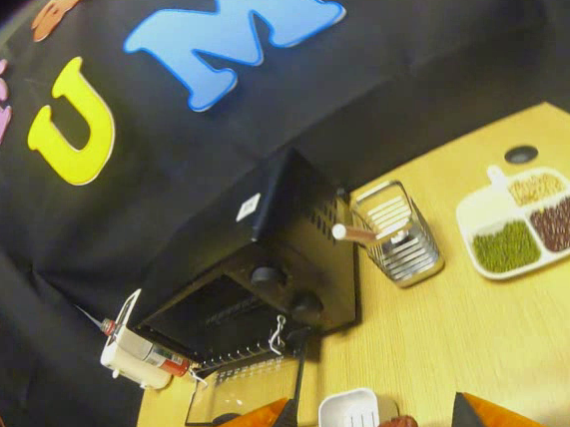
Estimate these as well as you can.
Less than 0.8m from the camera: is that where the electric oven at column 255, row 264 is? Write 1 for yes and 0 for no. 1
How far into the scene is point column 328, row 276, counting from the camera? 0.349m
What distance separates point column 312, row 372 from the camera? 0.350m
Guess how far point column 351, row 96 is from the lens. 0.518m
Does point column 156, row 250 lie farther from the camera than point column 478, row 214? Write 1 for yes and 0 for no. 1
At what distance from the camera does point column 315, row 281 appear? 0.338m
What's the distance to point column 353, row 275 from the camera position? 0.439m
